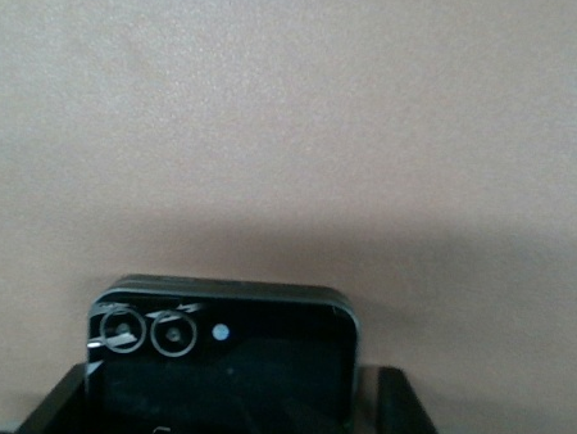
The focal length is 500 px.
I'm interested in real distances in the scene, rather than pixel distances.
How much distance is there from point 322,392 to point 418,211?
0.182 ft

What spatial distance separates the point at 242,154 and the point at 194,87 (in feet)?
0.075

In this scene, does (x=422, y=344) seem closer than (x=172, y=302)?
No

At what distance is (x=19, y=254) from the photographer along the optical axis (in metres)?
0.141

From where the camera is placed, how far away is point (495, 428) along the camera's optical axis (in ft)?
0.488

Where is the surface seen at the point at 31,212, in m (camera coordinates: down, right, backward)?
(-0.001, -0.074, -0.139)

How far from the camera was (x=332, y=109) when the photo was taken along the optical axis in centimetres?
13.7

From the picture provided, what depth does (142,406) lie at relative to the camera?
0.419 ft

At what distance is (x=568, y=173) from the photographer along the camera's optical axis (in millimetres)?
140

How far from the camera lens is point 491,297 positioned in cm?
14.4

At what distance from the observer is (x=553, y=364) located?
0.481 feet

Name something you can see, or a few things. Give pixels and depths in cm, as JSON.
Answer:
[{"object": "small squarish black phone", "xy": [227, 393], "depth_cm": 12.7}]

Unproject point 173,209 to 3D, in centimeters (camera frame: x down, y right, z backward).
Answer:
(-0.2, -3.2, -14.0)

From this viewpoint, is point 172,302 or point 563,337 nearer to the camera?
point 172,302

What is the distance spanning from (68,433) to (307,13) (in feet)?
0.421

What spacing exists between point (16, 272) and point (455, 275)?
127 mm

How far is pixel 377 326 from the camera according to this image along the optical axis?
14.5 centimetres
